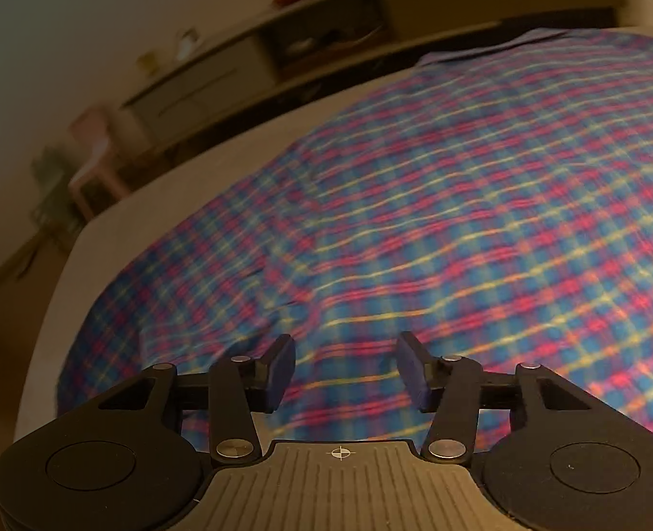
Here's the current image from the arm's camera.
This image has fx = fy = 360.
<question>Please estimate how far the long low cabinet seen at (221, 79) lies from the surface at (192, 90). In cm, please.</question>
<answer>Approx. 14cm.</answer>
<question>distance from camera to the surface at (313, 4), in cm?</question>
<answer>Approx. 115cm.</answer>
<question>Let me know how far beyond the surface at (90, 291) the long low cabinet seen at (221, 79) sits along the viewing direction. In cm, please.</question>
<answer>Approx. 93cm.</answer>
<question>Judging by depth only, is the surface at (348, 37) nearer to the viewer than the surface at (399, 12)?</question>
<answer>Nope.</answer>
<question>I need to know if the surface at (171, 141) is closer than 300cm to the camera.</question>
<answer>Yep.</answer>
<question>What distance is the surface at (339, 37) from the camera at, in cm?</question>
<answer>Approx. 134cm.</answer>
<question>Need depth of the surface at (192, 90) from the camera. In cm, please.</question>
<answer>Approx. 133cm.</answer>
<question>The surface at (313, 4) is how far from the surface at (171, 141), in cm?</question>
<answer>Approx. 87cm.</answer>
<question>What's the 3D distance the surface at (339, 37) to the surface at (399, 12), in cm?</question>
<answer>Approx. 31cm.</answer>
